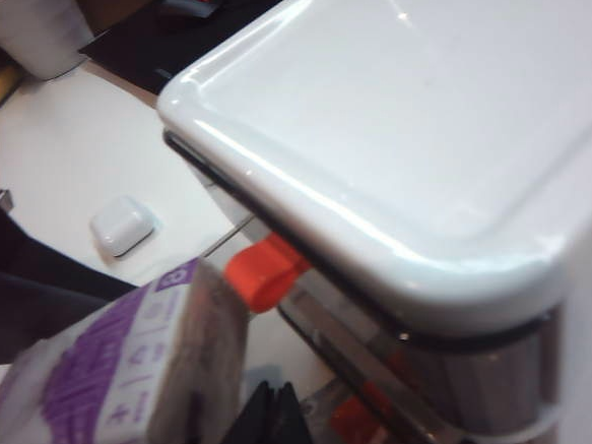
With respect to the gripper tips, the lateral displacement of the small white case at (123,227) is 15.1 cm left.
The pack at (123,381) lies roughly 3.7 cm from the fingertips.
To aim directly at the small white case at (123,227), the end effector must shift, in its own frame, down.
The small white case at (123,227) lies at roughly 36.5 cm from the camera.
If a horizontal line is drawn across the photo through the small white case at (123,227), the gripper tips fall below it.
